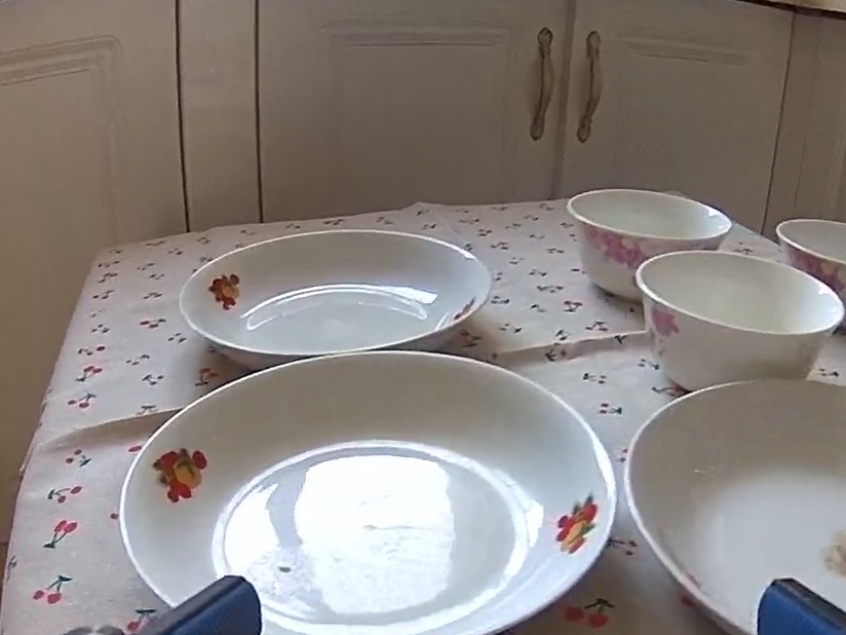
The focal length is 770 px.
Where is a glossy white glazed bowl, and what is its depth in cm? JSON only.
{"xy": [345, 289], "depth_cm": 48.0}
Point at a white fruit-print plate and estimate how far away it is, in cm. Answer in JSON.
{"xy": [402, 502], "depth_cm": 30.3}
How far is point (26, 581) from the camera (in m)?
0.248
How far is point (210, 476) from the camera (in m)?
0.295
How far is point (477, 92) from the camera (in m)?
0.863
